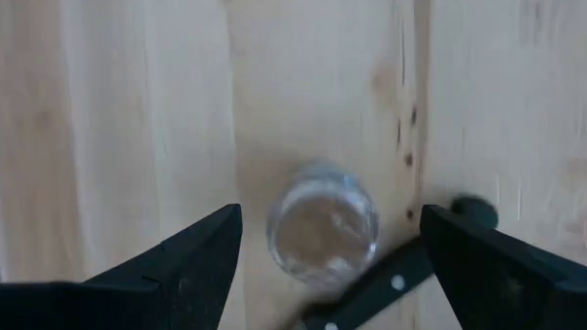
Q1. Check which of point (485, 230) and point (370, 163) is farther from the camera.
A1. point (370, 163)

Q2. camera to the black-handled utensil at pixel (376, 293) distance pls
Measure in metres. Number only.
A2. 0.149

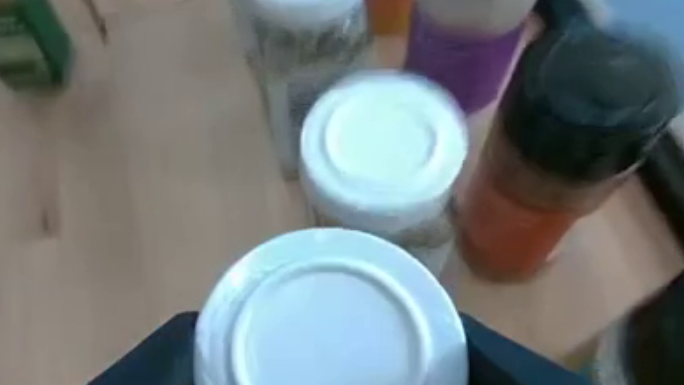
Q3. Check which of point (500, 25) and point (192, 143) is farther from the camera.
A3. point (192, 143)

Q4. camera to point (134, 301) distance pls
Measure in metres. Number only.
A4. 0.290

